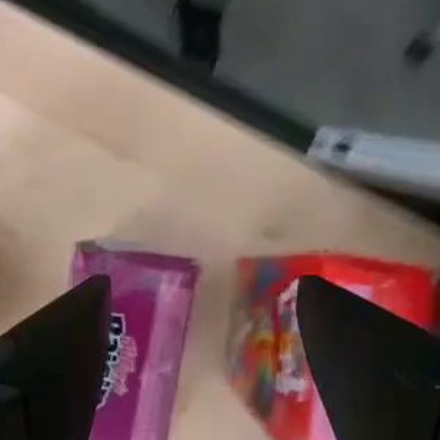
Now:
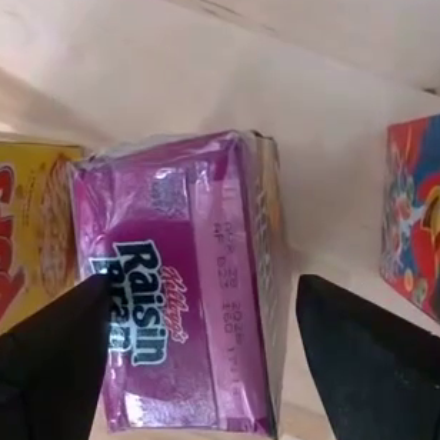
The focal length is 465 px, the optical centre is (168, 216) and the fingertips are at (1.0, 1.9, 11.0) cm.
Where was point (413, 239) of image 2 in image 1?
[244, 346]
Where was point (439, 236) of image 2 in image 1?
[257, 345]
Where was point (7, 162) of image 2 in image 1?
out of view
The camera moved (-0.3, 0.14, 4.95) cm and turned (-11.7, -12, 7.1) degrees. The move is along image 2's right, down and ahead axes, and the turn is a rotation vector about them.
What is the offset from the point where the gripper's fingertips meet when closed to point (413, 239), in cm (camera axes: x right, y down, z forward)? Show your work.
Match in image 1: (244, 346)
Lens distortion: small
With the camera's turn undone = (244, 346) rotated by (11.7, 12, -7.1) degrees = (355, 236)
Parallax in x = 355 − 413 = -58 px
Pixels from centre = 355 − 168 = 187 px
Depth = (focal length × move right − pixels from centre × move ahead) / parallax = (465 × (-0.3) − 187 × 4.95) / (-58) = (-139.5 − 925.65) / (-58) = -1065.15 / (-58) = 18.4 cm
Right of the camera = (x − centre x) × depth / focal length = (413 − 168) × 18.4 / 465 = 9.7 cm
Down from the camera = (y − centre y) × depth / focal length = (239 − 216) × 18.4 / 465 = 0.9 cm
Offset = (right, down, depth) − fingertips = (9.7, 0.9, 18.4) − (1.0, 1.9, 11.0) = (8.7, -1.0, 7.4) cm
Between the fingers? no
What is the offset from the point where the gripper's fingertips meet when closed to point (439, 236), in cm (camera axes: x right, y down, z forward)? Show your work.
Match in image 1: (257, 345)
Lens distortion: small
With the camera's turn undone = (257, 345) rotated by (11.7, 12, -7.1) degrees = (369, 234)
Parallax in x = 369 − 439 = -70 px
Pixels from centre = 369 − 168 = 201 px
Depth = (focal length × move right − pixels from centre × move ahead) / parallax = (465 × (-0.3) − 201 × 4.95) / (-70) = (-139.5 − 994.95) / (-70) = -1134.45 / (-70) = 16.2 cm
Right of the camera = (x − centre x) × depth / focal length = (439 − 168) × 16.2 / 465 = 9.4 cm
Down from the camera = (y − centre y) × depth / focal length = (236 − 216) × 16.2 / 465 = 0.7 cm
Offset = (right, down, depth) − fingertips = (9.4, 0.7, 16.2) − (1.0, 1.9, 11.0) = (8.4, -1.2, 5.2) cm
Between the fingers? no
